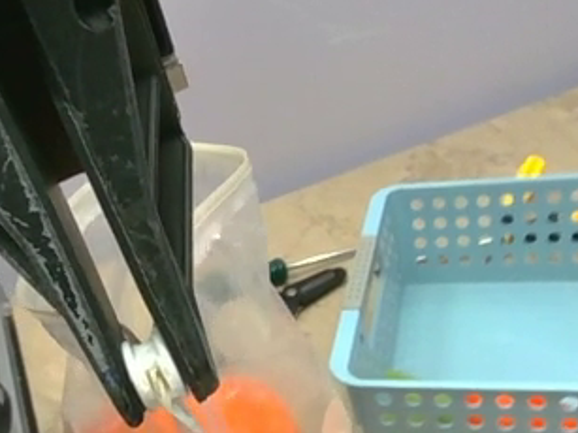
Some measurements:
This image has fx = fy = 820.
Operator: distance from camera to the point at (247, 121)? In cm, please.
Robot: Around 79.7 cm
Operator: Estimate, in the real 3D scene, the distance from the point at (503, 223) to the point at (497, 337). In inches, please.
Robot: Around 3.3 in
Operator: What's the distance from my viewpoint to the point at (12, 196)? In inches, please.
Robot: Around 6.2 in
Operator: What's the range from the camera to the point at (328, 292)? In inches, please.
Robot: Around 25.6 in
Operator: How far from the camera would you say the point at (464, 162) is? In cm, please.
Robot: Around 80.1 cm
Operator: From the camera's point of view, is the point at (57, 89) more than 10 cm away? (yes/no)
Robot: Yes
